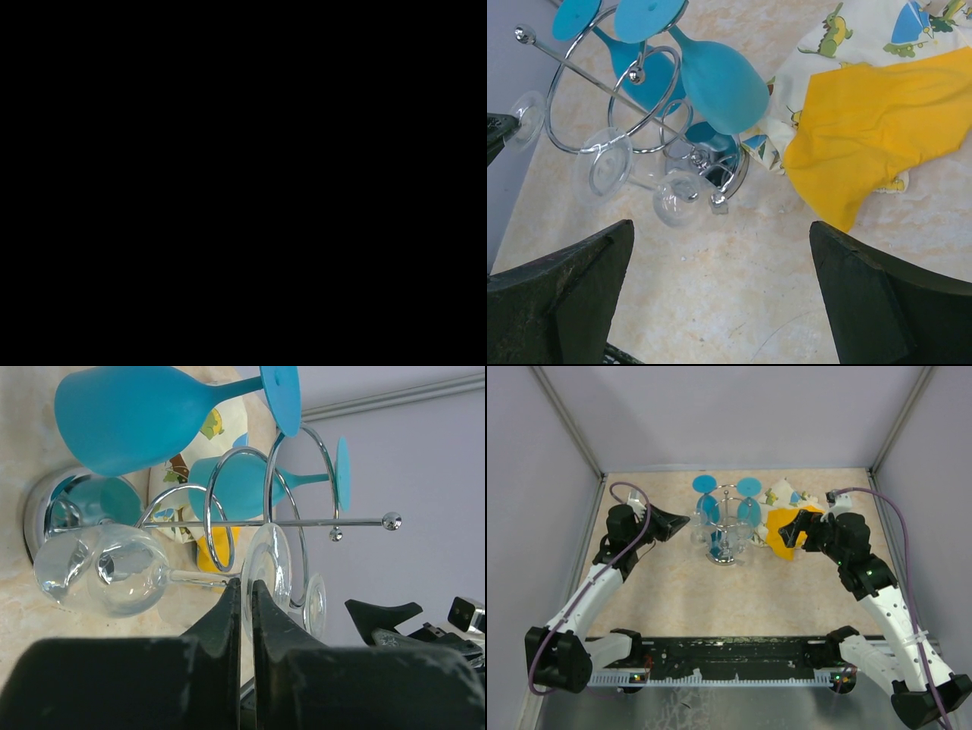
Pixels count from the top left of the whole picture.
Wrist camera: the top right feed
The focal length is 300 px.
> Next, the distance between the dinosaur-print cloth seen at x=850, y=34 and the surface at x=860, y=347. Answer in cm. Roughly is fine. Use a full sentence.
The straight-line distance between the dinosaur-print cloth seen at x=850, y=34 and the surface at x=860, y=347 is 40 centimetres.
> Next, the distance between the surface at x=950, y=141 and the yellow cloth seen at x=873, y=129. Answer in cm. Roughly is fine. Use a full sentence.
The straight-line distance between the surface at x=950, y=141 and the yellow cloth seen at x=873, y=129 is 8 centimetres.
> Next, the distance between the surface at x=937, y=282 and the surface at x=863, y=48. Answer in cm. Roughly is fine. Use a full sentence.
The straight-line distance between the surface at x=937, y=282 and the surface at x=863, y=48 is 38 centimetres.
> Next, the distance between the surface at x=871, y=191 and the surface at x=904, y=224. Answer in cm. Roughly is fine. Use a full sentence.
The straight-line distance between the surface at x=871, y=191 and the surface at x=904, y=224 is 6 centimetres.
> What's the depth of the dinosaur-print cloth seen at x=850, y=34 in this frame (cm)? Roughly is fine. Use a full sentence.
The dinosaur-print cloth seen at x=850, y=34 is at a depth of 38 centimetres.
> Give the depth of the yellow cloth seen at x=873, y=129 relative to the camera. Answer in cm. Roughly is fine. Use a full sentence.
The camera sees the yellow cloth seen at x=873, y=129 at a depth of 35 centimetres.
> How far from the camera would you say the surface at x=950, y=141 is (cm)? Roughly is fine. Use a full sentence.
The surface at x=950, y=141 has a depth from the camera of 32 centimetres.
